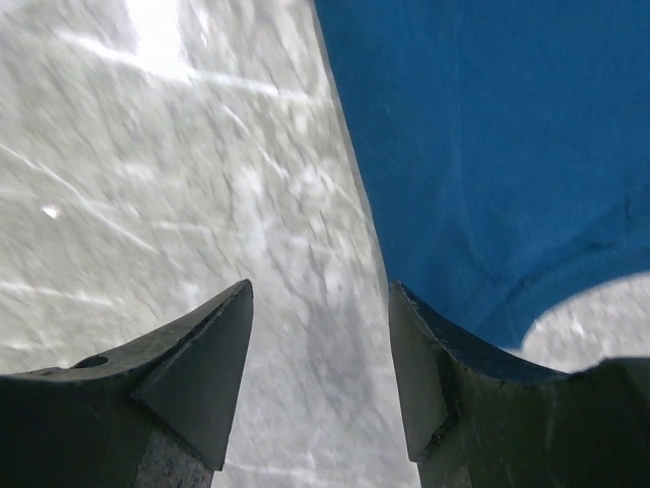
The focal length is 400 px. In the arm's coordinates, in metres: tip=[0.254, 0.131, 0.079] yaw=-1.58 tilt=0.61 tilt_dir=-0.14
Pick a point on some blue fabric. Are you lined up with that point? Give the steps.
Blue fabric: at (498, 114)
Where the gripper would land if lowered straight down: (312, 241)
Offset right in the picture ≈ 0.092 m
Offset up in the picture ≈ 0.066 m
Picture right, in the arm's axes = (cos(yaw), sin(yaw)) = (cos(-1.58), sin(-1.58)) = (-0.009, -1.000)
Picture up, in the arm's axes = (-sin(yaw), cos(yaw)) = (1.000, -0.009)
Move = offset right × picture right + offset up × picture up = 0.092 × (-0.009, -1.000) + 0.066 × (1.000, -0.009) = (0.065, -0.093) m
Target = tip + move = (0.254, 0.131) + (0.065, -0.093) = (0.319, 0.038) m
Length of the move = √(0.065² + (-0.093)²) = 0.113 m
Lined up (within 0.02 m)? 0.113 ≥ 0.02, so no
